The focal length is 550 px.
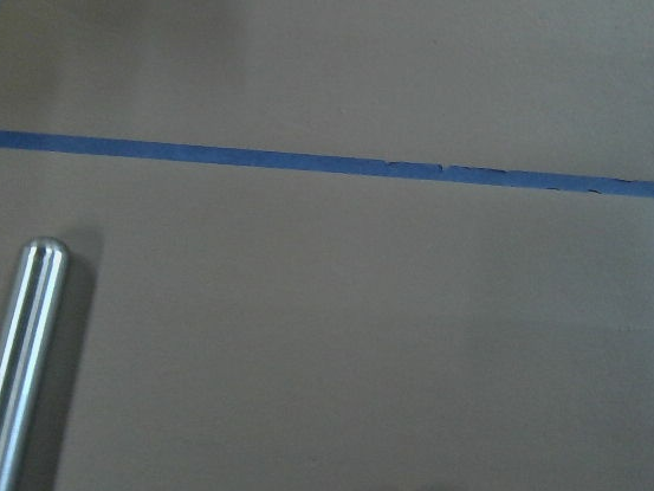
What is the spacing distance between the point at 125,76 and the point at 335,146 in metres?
0.124

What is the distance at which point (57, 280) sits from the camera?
0.902 ft

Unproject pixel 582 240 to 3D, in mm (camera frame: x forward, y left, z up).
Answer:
(304, -143, 3)

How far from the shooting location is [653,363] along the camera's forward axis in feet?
0.954

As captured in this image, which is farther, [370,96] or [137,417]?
[370,96]

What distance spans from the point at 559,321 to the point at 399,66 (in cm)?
17.0

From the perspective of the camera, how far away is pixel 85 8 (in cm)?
32.1

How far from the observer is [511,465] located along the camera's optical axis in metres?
0.278

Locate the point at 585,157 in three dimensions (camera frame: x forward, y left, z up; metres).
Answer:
(0.313, -0.149, 0.050)

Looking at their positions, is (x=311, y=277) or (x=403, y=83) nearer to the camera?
(x=311, y=277)

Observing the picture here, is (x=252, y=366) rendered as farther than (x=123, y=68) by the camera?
No

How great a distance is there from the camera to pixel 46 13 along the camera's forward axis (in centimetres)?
32.0

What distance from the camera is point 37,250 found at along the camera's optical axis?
27.5cm

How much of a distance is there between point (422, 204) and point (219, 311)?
125 millimetres

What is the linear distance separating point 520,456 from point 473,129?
179 millimetres

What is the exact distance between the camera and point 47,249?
0.276m

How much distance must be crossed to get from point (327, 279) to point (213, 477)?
0.375 ft

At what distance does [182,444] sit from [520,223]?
214mm

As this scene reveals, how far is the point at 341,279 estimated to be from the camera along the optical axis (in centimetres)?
29.5

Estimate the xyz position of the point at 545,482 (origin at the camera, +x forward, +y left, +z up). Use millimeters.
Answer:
(277, -112, -121)

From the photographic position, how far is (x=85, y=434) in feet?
0.902
